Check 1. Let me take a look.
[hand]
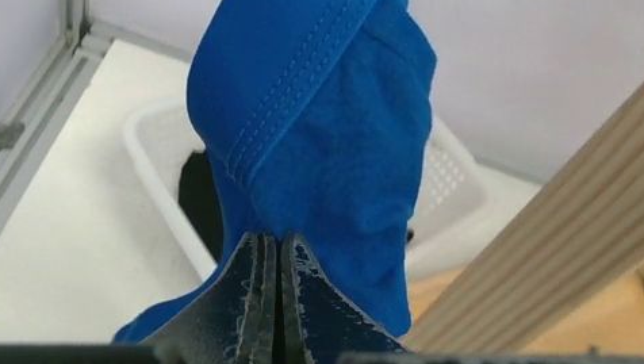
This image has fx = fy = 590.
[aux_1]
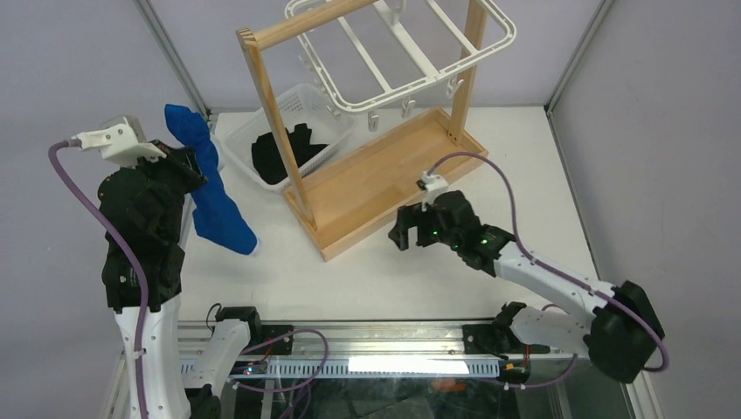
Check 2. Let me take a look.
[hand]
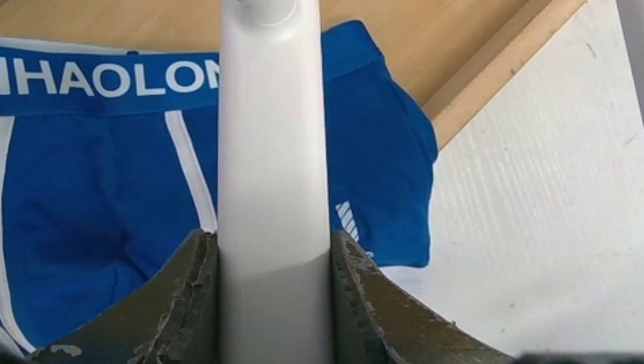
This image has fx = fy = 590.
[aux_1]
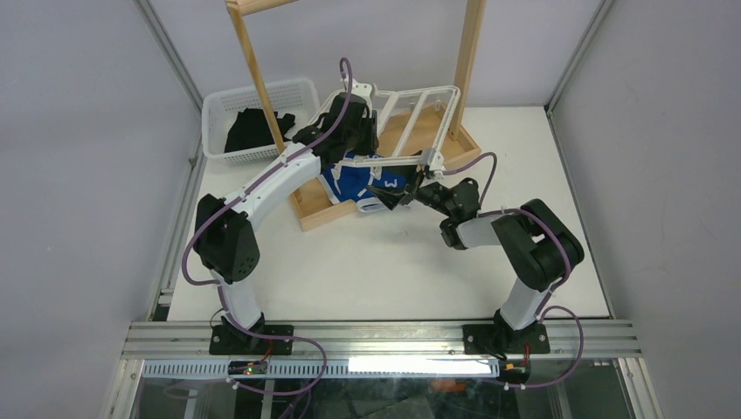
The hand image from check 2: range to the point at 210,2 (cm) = 34.7
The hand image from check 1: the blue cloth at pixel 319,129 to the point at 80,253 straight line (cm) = 50.2
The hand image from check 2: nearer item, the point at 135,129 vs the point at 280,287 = point at 280,287
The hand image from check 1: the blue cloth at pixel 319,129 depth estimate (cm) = 14.1
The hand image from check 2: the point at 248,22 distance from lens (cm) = 13.8
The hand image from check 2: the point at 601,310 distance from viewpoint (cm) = 41.3
